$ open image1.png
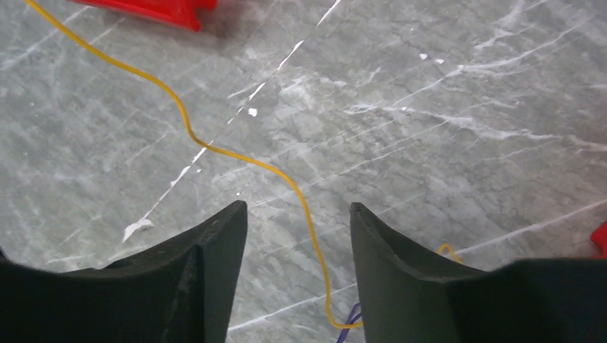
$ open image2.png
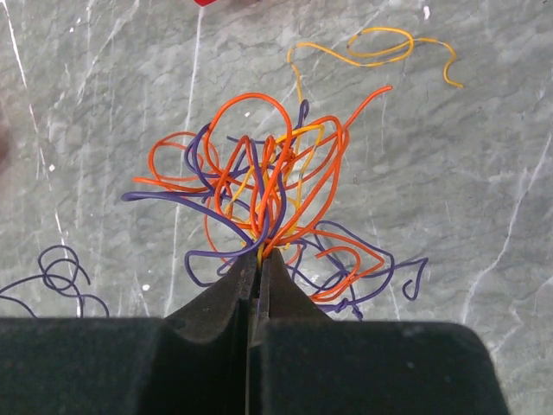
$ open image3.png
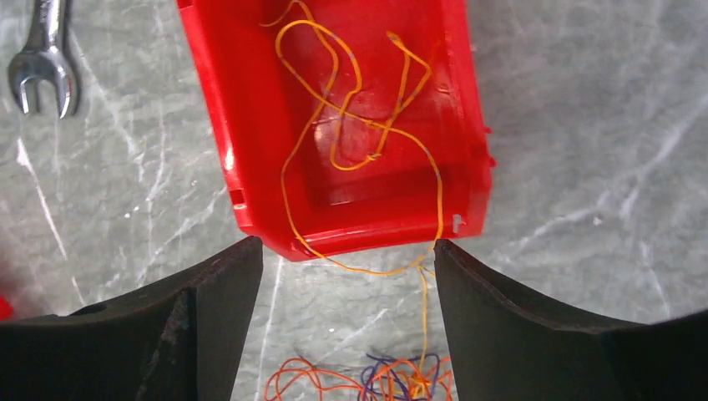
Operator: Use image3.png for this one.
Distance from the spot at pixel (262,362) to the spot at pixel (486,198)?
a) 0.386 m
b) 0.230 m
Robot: b) 0.230 m
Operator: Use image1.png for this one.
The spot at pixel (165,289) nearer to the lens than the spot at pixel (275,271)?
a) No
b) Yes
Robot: b) Yes
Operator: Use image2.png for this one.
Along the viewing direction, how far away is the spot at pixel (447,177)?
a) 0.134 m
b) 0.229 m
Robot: b) 0.229 m
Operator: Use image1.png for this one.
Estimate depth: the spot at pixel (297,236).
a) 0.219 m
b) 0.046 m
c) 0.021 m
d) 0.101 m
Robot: a) 0.219 m
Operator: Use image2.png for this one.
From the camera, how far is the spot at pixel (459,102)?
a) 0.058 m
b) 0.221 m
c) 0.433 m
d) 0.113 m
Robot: b) 0.221 m
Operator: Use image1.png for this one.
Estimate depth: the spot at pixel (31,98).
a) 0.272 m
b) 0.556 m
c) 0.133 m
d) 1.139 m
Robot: a) 0.272 m
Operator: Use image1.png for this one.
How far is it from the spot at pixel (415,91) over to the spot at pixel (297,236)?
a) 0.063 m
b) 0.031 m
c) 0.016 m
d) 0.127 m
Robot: d) 0.127 m
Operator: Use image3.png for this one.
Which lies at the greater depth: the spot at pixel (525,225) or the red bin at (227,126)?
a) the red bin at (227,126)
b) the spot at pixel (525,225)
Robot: b) the spot at pixel (525,225)
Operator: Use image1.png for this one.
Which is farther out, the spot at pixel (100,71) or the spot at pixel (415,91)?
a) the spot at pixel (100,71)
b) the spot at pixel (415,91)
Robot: a) the spot at pixel (100,71)
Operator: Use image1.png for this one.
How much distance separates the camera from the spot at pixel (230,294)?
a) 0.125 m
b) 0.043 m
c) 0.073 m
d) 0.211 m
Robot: a) 0.125 m
